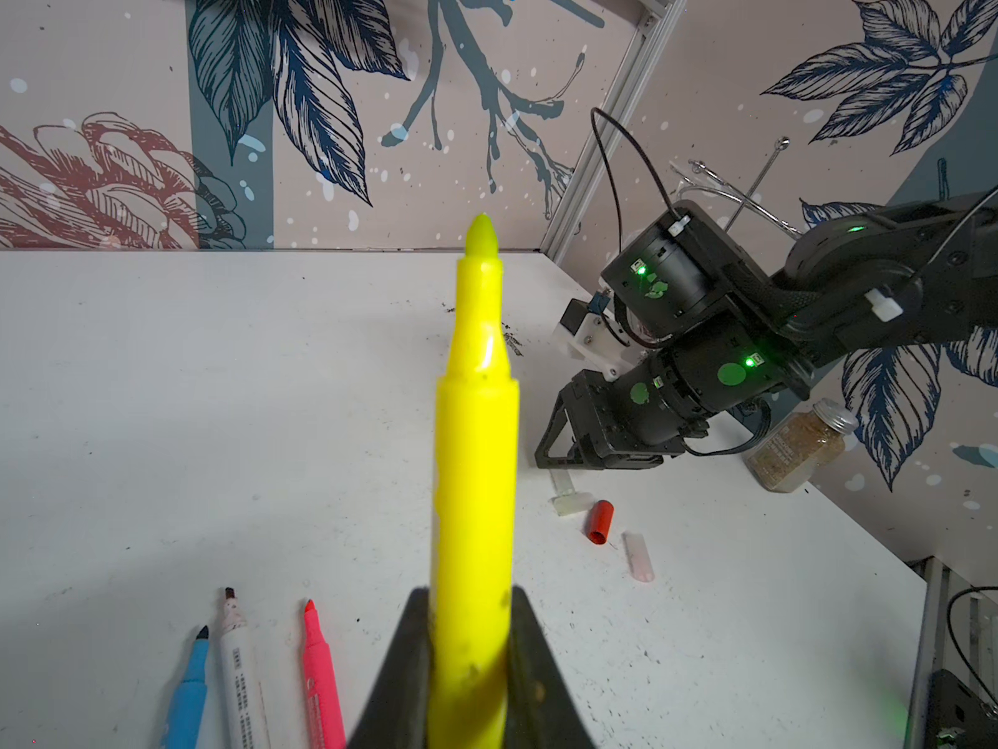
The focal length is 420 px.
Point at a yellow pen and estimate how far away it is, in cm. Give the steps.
Position in the image: (477, 388)
Edge pixels: (434, 481), (514, 483)
Span in pixels = sqrt((514 - 434)**2 + (483 - 481)**2) = 80 px
Real span ~ 1.3 cm
Distance from the camera = focal length * real span / span in pixels = 420 * 1.3 / 80 = 6.8 cm
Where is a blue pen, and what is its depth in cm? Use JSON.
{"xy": [186, 708], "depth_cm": 20.0}
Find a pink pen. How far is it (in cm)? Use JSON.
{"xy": [319, 664], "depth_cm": 23.2}
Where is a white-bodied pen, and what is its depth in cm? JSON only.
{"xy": [240, 675], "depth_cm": 21.5}
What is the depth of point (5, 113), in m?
0.368
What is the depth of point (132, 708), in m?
0.204
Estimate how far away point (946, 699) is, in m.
0.367
